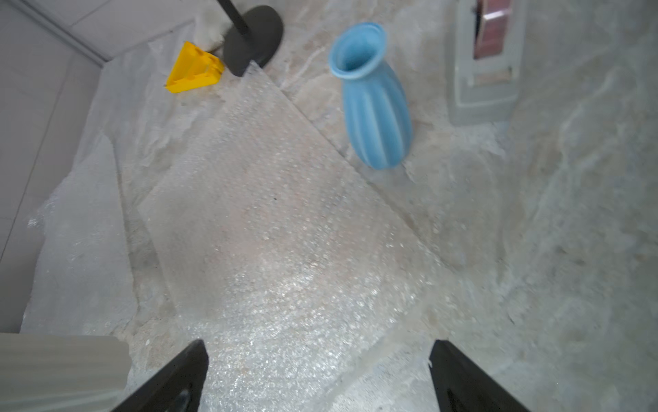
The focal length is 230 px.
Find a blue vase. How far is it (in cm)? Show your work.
Location: (374, 106)
Edges: (343, 104), (402, 88)
Size in pixels = √((402 − 343)² + (104 − 88)²) = 61 px
Actual size ≈ 5.4 cm
Depth = focal length × actual size / size in pixels = 230 × 5.4 / 61 = 20.4 cm
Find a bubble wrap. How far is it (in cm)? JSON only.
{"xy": [278, 232], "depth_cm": 29.9}
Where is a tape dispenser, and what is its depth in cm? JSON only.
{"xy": [484, 64], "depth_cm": 21.4}
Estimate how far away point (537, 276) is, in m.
0.193
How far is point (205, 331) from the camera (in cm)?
30.7
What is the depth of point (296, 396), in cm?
24.4
